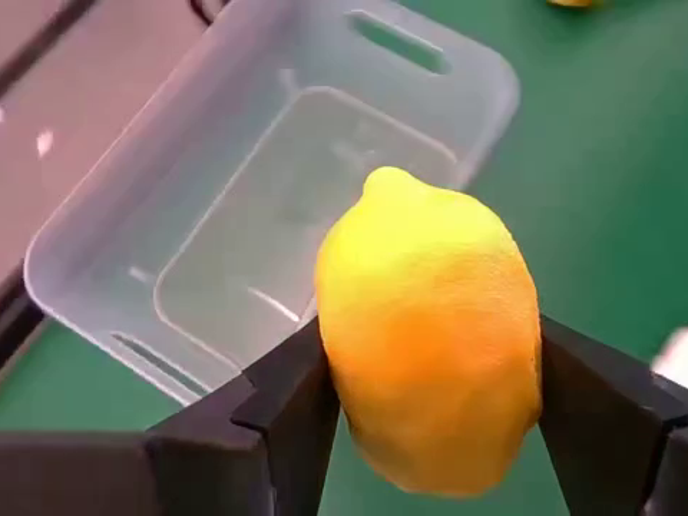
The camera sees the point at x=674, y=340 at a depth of 24.0 cm.
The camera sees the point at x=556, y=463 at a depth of 8.5 cm.
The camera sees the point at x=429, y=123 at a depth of 27.5 cm.
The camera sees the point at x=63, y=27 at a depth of 33.9 cm.
